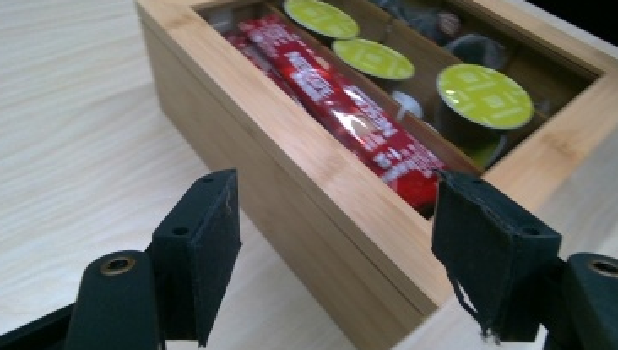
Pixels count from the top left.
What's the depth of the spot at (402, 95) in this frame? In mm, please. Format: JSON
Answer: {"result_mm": 258}
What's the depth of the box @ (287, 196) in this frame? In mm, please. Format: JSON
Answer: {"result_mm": 173}
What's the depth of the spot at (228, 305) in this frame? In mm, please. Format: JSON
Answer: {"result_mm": 197}
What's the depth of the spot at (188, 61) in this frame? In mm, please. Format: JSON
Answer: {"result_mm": 195}
